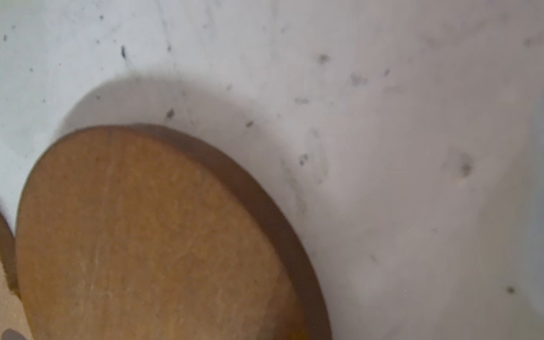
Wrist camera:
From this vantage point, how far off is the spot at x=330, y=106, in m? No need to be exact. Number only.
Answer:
0.08
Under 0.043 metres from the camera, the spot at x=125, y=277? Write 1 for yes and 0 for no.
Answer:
0
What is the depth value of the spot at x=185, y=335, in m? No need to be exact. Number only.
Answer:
0.09
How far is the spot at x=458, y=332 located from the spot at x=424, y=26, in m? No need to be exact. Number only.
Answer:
0.05
